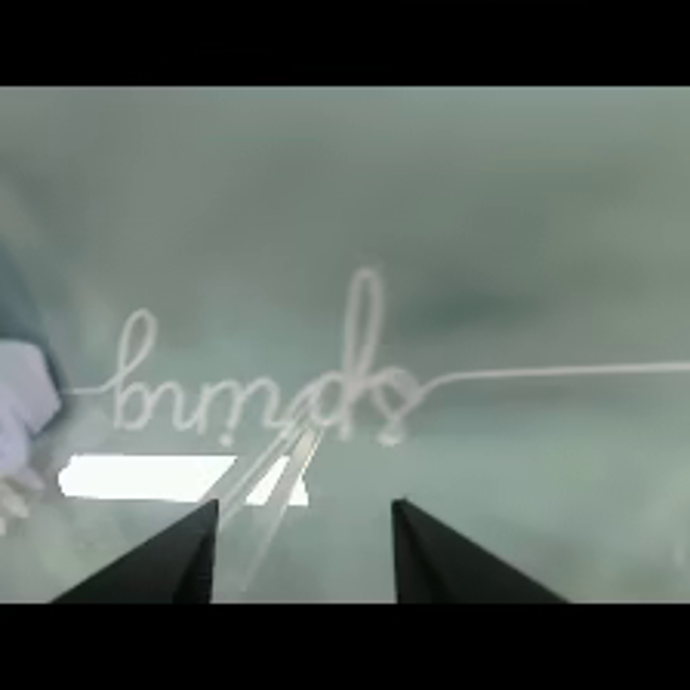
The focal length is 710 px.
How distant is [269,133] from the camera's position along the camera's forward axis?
0.543 feet

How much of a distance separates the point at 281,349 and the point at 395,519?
0.06 meters

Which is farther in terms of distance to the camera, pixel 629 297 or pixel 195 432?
pixel 195 432

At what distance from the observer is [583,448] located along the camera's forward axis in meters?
0.17

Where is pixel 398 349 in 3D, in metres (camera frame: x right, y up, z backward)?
(0.025, 0.008, -0.175)

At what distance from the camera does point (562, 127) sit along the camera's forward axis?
14.0cm

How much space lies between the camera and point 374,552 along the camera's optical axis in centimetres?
20.8

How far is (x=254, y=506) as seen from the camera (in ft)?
0.72

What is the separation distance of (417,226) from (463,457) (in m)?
0.06

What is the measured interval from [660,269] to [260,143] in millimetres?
92

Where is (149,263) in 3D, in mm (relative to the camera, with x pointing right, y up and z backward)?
(-42, 33, -195)

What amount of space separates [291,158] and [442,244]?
41mm

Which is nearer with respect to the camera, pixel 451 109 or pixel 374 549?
pixel 451 109

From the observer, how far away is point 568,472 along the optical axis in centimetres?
17.1

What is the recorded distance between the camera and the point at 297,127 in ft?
0.53

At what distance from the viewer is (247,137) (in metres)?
0.17

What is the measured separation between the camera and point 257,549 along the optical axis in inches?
8.94

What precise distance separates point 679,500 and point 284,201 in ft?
0.38

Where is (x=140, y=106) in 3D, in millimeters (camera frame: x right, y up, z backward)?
(-40, 69, -176)

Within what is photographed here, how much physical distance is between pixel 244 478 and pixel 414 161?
10.7 cm
